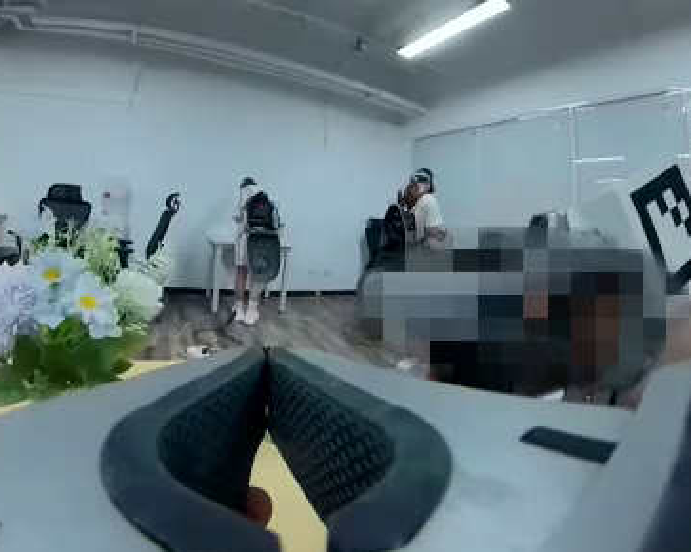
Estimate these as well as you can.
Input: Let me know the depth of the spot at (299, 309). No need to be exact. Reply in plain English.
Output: 3.7 m or so.
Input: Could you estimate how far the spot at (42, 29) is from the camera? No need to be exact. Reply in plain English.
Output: Roughly 1.2 m from the viewpoint.
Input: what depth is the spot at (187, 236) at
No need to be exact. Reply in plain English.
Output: Roughly 3.1 m.
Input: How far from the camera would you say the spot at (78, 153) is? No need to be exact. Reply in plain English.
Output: Roughly 2.2 m from the viewpoint.
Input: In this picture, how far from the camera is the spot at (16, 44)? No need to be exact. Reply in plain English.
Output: 1.2 m or so.
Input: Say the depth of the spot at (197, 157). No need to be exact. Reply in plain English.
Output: About 3.0 m.
